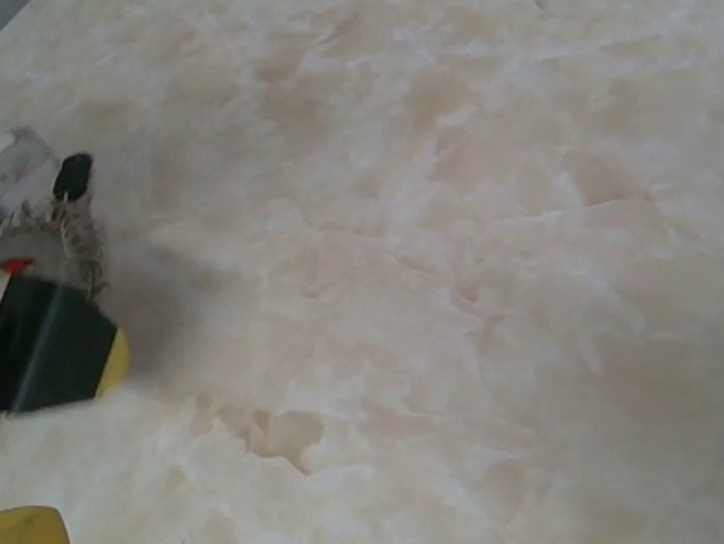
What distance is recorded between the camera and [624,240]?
331mm

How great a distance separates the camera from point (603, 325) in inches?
12.26

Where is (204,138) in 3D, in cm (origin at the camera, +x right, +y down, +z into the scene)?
(-10.5, -9.0, 49.3)

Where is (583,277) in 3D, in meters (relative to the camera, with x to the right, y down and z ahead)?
(0.103, 0.003, 0.329)

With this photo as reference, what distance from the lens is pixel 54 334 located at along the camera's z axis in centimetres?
32.2

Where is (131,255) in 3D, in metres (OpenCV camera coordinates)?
(-0.140, -0.010, 0.452)

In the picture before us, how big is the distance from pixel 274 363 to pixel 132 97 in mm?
286

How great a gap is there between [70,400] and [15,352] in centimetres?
3.2

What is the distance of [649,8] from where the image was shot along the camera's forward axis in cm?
41.0

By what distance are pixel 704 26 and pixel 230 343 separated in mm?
313

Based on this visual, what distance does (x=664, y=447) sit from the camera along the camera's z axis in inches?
10.78

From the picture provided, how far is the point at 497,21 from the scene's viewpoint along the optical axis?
0.452m

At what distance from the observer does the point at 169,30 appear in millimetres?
590

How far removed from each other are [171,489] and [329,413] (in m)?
0.084

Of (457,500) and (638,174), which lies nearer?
(457,500)

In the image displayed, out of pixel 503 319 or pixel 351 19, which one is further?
pixel 351 19

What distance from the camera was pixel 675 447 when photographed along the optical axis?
27.2 cm

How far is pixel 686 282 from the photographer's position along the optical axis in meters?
0.308

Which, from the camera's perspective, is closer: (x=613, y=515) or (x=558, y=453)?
(x=613, y=515)

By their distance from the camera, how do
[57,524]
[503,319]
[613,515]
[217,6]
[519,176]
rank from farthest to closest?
[217,6] → [519,176] → [503,319] → [613,515] → [57,524]

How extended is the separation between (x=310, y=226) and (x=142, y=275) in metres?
0.109

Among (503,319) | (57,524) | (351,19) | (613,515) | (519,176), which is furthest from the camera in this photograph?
(351,19)

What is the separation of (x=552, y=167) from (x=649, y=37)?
0.345 ft
